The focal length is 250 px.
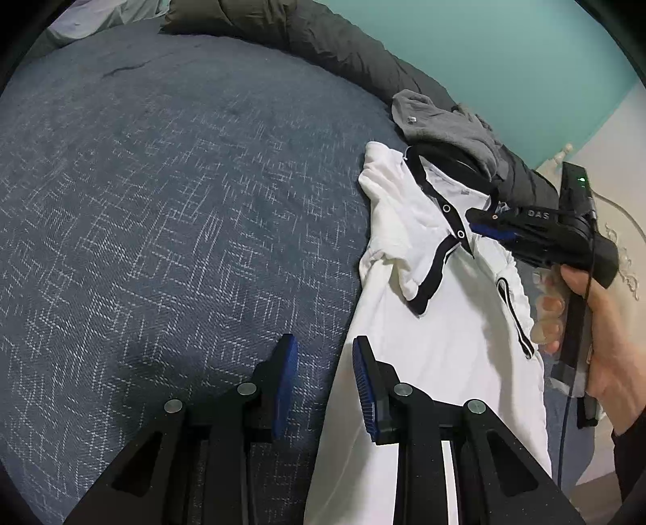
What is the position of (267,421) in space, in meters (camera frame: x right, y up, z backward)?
(-0.017, -0.045, -0.067)

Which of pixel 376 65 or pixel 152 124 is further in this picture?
pixel 376 65

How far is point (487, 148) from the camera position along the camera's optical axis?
46.8cm

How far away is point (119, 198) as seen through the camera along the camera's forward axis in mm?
112

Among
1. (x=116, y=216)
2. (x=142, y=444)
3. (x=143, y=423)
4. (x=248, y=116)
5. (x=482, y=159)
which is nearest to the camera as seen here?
(x=142, y=444)

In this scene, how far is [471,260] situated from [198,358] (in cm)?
32.9

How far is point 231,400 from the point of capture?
7.0cm

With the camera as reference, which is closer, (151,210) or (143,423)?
(143,423)

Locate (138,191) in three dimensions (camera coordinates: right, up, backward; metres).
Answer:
(-0.116, 0.053, -0.121)

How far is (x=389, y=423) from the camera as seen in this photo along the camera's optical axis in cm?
6.2

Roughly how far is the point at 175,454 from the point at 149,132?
0.222 metres

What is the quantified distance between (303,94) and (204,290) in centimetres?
37.8

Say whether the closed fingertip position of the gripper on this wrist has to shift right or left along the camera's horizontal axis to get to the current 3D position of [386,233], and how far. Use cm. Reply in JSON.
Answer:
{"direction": "right", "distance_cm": 5.3}

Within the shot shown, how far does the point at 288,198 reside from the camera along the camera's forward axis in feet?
0.611

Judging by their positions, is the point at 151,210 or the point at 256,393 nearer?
the point at 256,393

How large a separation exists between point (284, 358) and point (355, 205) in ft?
0.552

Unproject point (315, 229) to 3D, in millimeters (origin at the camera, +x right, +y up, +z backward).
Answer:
(-4, 34, -183)

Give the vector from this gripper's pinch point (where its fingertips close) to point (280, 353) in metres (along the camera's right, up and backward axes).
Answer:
(-0.017, 0.002, 0.031)

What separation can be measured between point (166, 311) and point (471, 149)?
589 mm

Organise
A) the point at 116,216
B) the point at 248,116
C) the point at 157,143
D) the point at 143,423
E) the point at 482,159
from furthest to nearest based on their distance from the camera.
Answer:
the point at 482,159, the point at 248,116, the point at 157,143, the point at 116,216, the point at 143,423

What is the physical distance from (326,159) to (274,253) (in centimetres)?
14.6

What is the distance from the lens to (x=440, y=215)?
319mm

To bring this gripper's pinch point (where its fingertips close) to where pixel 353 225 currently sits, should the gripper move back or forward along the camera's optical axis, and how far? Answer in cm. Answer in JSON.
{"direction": "forward", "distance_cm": 7.7}

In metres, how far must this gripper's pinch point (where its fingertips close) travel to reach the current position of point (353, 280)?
0.060

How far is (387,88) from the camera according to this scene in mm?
543

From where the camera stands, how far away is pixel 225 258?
0.442ft

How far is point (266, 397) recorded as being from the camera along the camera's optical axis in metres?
0.076
